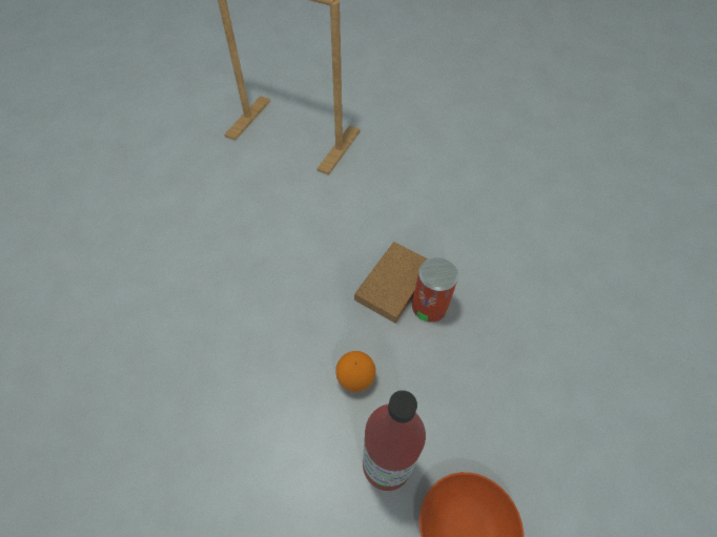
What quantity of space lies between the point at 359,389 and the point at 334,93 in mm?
598

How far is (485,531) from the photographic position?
718mm

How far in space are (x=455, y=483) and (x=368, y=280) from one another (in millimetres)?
378

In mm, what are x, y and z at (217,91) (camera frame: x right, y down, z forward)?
(-369, -461, 1270)

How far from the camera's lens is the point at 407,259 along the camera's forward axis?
954mm

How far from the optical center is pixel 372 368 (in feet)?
2.639

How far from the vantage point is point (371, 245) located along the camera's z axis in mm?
1003

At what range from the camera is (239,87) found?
3.695 feet

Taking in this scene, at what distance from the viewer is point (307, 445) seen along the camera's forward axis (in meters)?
0.784

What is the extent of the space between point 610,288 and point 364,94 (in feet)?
2.437

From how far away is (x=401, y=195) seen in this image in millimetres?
1077

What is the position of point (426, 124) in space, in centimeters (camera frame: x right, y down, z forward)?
(16.4, -35.1, 120.4)

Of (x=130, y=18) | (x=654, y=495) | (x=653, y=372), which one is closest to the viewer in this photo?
(x=654, y=495)

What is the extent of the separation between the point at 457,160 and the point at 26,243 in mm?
951

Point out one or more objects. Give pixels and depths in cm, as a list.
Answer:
- bottle (393, 441): 57.0 cm
- box (391, 283): 92.4 cm
- can (434, 289): 80.9 cm
- bowl (471, 530): 71.8 cm

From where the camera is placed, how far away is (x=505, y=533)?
2.317ft

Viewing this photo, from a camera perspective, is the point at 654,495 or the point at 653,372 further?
the point at 653,372

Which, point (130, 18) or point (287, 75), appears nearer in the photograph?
point (287, 75)
